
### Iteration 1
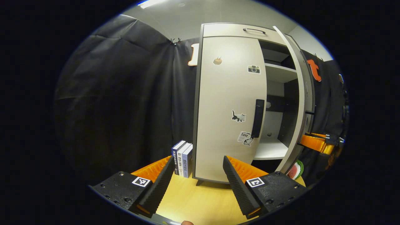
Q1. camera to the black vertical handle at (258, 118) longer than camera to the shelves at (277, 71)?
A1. Nope.

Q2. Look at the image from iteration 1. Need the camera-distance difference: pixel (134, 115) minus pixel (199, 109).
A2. Measured from the camera, pixel (134, 115) sits behind pixel (199, 109) by 18 cm.

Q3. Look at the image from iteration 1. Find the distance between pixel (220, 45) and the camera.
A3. Looking through the camera, pixel (220, 45) is about 32 cm away.


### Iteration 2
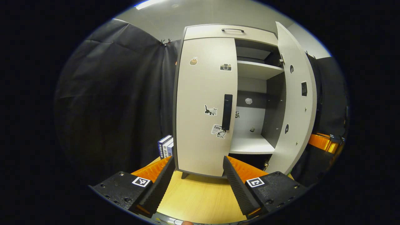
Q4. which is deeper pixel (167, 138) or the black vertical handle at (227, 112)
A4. As for pixel (167, 138) and the black vertical handle at (227, 112), the farther away is pixel (167, 138).

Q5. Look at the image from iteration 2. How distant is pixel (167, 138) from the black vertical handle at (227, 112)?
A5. Taking depth into account, the black vertical handle at (227, 112) and pixel (167, 138) are 52 cm apart.

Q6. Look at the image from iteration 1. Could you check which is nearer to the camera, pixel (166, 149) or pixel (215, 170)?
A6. Measured from the camera, the closer of pixel (166, 149) and pixel (215, 170) is pixel (215, 170).


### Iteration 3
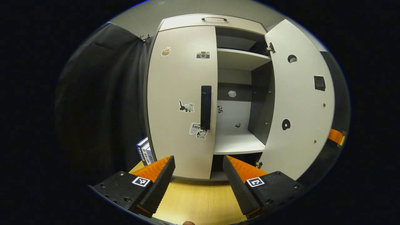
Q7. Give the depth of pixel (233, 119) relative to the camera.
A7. In this image, the depth of pixel (233, 119) is roughly 61 cm.

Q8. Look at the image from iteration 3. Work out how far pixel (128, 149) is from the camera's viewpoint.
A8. From the look of it, pixel (128, 149) is 66 cm from the camera.

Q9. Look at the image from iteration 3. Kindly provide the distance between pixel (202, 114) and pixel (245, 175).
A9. Between pixel (202, 114) and pixel (245, 175), the distance is 23 cm.


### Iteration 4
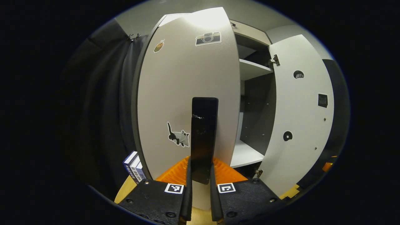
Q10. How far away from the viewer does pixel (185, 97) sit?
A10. The camera is separated from pixel (185, 97) by 13 cm.

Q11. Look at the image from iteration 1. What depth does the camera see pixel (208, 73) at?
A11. Pixel (208, 73) appears at a camera distance of 36 cm.

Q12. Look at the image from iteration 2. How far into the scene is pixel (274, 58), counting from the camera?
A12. The estimated depth of pixel (274, 58) from the camera is 35 cm.

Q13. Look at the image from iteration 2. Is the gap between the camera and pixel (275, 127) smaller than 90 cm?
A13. Yep.

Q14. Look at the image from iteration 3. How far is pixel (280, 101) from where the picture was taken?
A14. The range from the camera to pixel (280, 101) is 28 cm.

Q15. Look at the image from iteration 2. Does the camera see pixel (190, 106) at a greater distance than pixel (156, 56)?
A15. Nope.

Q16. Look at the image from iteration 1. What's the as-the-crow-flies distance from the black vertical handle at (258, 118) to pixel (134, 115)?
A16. The distance of the black vertical handle at (258, 118) from pixel (134, 115) is about 69 cm.

